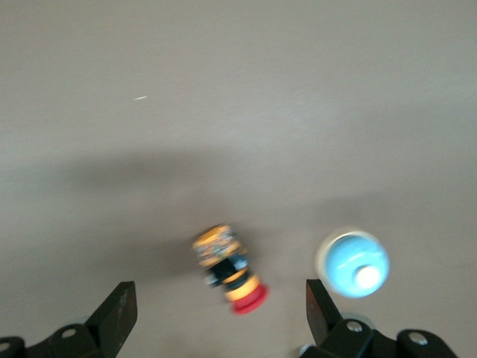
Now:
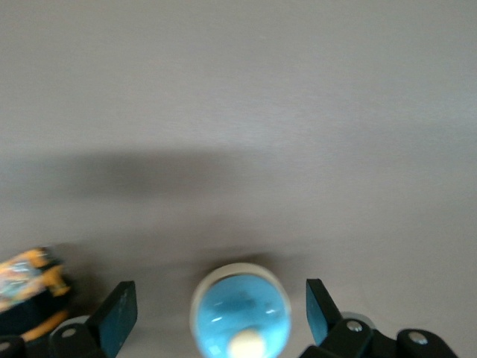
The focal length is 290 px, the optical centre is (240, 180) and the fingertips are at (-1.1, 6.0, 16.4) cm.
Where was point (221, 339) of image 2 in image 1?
[347, 276]
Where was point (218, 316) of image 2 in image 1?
[341, 263]
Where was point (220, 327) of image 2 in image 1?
[345, 269]
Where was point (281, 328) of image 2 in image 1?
[384, 265]
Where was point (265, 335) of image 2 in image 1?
[376, 269]
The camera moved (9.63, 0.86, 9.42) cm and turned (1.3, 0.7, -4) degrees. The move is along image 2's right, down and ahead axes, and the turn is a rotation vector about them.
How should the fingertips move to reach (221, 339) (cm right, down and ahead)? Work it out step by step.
Same point in image 1: (347, 276)
Lens distortion: small
Corrected for the turn = (347, 276) rotated by (-1.3, -0.7, 4) degrees = (337, 290)
Disparity in x = 337 − 221 = 116 px
Pixels from centre = 337 − 240 = 97 px
Depth = (focal length × move right − pixels from centre × move ahead) ÷ disparity = (290 × 9.63 − 97 × 9.42) ÷ 116 = (2792.7 − 913.74) ÷ 116 = 1878.96 ÷ 116 = 16.2 cm
Right of the camera = (x − centre x) × depth ÷ focal length = (221 − 240) × 16.2 ÷ 290 = -1.1 cm
Down from the camera = (y − centre y) × depth ÷ focal length = (339 − 180) × 16.2 ÷ 290 = 8.9 cm
Offset = (right, down, depth) − fingertips = (-1.1, 8.9, 16.2) − (-1.1, 6.0, 16.4) = (0.0, 2.9, -0.2) cm
Between the fingers? no
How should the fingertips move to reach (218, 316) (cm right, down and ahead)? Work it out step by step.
Same point in image 1: (341, 263)
Lens distortion: small
Corrected for the turn = (341, 263) rotated by (-1.3, -0.7, 4) degrees = (331, 277)
Disparity in x = 331 − 218 = 113 px
Pixels from centre = 331 − 240 = 91 px
Depth = (focal length × move right − pixels from centre × move ahead) ÷ disparity = (290 × 9.63 − 91 × 9.42) ÷ 113 = (2792.7 − 857.22) ÷ 113 = 1935.48 ÷ 113 = 17.1 cm
Right of the camera = (x − centre x) × depth ÷ focal length = (218 − 240) × 17.1 ÷ 290 = -1.3 cm
Down from the camera = (y − centre y) × depth ÷ focal length = (316 − 180) × 17.1 ÷ 290 = 8.0 cm
Offset = (right, down, depth) − fingertips = (-1.3, 8.0, 17.1) − (-1.1, 6.0, 16.4) = (-0.2, 2.0, 0.7) cm
Between the fingers? no
